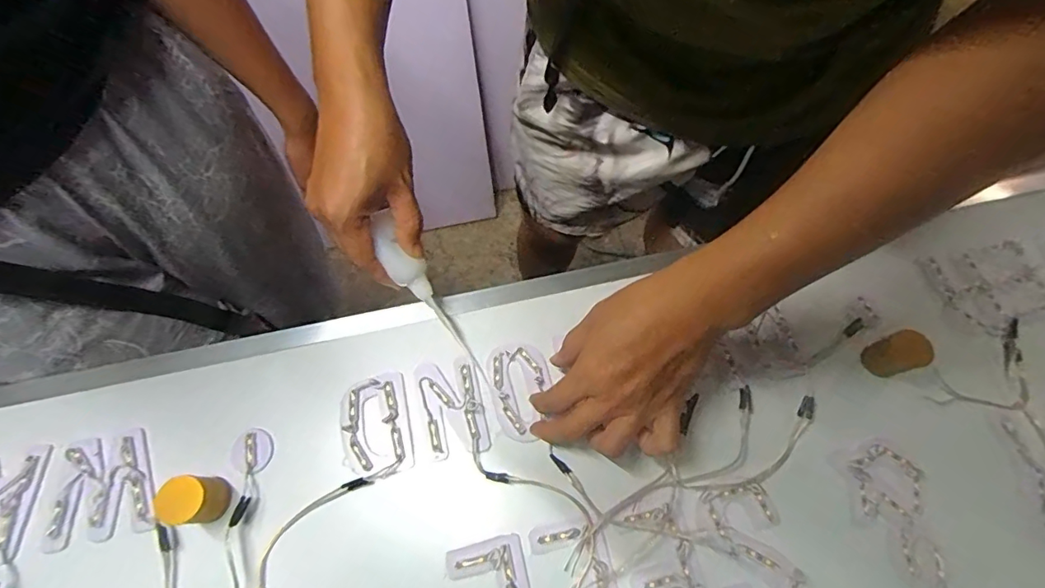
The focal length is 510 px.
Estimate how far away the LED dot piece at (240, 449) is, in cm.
41.7
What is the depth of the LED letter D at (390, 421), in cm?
42.4
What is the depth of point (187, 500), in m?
0.363
